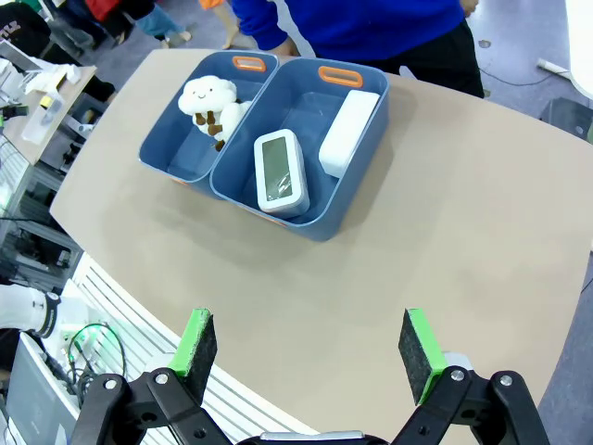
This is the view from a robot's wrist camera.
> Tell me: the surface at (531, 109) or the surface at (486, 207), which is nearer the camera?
Closer: the surface at (486, 207)
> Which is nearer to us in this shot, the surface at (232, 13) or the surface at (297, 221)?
The surface at (297, 221) is closer.
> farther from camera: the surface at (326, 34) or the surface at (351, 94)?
The surface at (326, 34), it's more distant.
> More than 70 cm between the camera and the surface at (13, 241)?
yep
